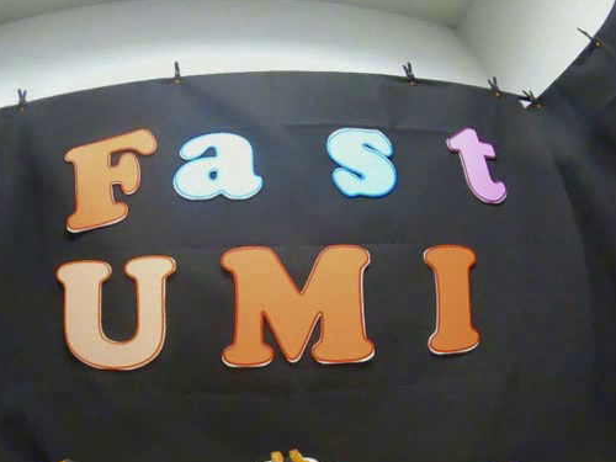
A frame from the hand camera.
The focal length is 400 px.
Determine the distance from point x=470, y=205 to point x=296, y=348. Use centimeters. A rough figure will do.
My estimate is 68 cm.
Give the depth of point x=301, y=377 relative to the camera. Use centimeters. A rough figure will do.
Close to 83 cm.
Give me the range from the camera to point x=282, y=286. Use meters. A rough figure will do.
It's 0.90 m away.
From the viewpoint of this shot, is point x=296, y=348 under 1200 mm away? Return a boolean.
True
